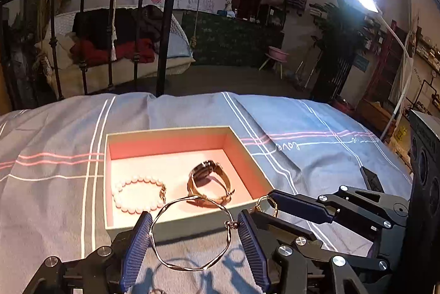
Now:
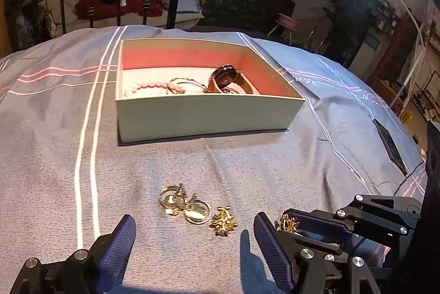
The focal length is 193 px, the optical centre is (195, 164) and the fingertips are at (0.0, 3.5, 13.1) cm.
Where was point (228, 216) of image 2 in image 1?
out of view
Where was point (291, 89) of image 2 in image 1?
[265, 182]
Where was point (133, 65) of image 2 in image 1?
[119, 156]
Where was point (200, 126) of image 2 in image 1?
[178, 234]
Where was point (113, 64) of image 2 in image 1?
[102, 152]
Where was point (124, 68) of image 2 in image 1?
[111, 159]
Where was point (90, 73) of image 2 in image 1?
[82, 163]
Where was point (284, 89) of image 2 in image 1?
[259, 179]
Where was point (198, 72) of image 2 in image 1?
[181, 159]
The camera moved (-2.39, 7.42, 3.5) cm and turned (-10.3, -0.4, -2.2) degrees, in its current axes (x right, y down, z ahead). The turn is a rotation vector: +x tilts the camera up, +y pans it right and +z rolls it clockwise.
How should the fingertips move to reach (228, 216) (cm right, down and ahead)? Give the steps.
Same point in image 1: out of view, so can't triangulate
Estimated depth ~ 13.8 cm
Right of the camera = (x - centre x) * depth / focal length = (228 - 195) * 13.8 / 193 = 2.4 cm
Down from the camera = (y - centre y) * depth / focal length = (216 - 164) * 13.8 / 193 = 3.7 cm
From the fingertips = (right, down, depth) - fingertips = (2.4, 3.7, 13.8) - (0.0, 3.5, 13.1) = (2.4, 0.2, 0.7) cm
Between the fingers? maybe
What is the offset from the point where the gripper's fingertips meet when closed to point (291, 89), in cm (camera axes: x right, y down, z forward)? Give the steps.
Same point in image 1: (265, 182)
Lens distortion: too large to triangulate
Estimated depth ~ 20.1 cm
Right of the camera ~ 11.7 cm
Down from the camera ~ -9.1 cm
From the fingertips = (right, down, depth) - fingertips = (11.7, -9.1, 20.1) - (0.0, 3.5, 13.1) = (11.7, -12.6, 7.0) cm
Between the fingers? no
